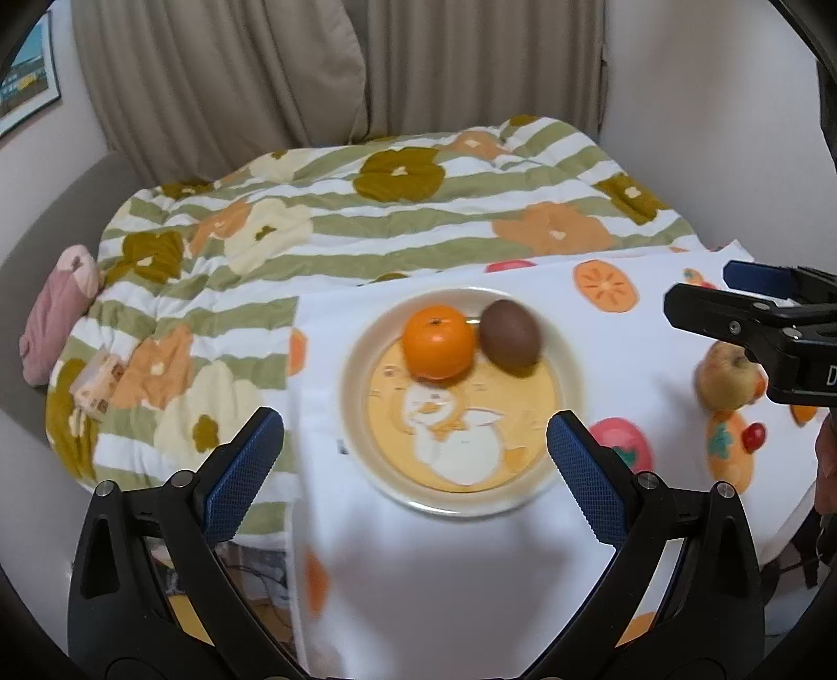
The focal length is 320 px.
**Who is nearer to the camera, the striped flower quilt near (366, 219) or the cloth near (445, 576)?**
cloth

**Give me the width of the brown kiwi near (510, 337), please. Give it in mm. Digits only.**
63

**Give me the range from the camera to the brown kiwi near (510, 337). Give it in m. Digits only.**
0.251

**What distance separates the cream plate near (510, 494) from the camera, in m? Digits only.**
0.185

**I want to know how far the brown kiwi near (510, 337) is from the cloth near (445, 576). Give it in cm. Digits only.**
19.2

